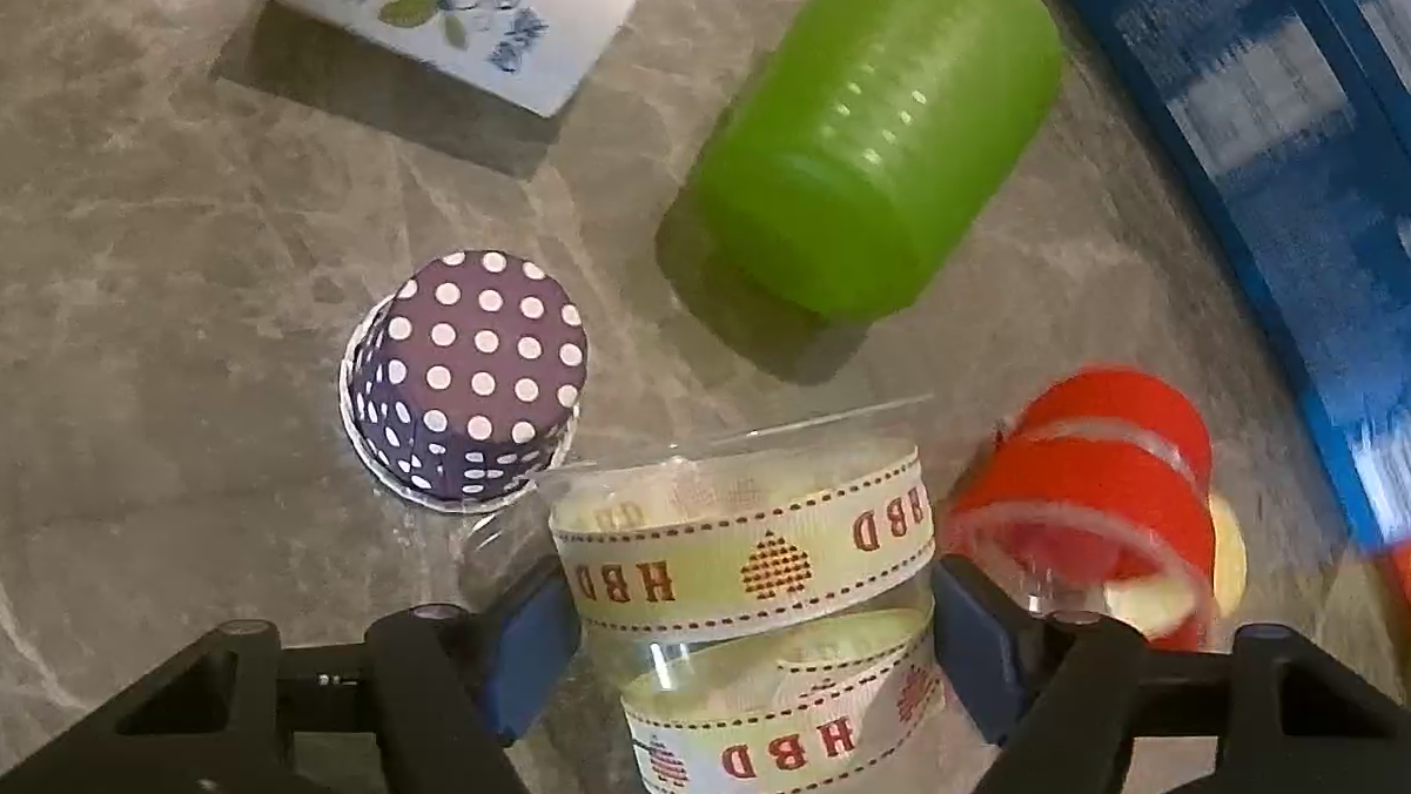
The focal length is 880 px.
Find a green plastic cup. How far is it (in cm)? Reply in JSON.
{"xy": [912, 80], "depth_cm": 18.3}
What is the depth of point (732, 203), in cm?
19.6
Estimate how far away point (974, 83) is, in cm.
19.0
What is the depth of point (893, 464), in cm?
12.2
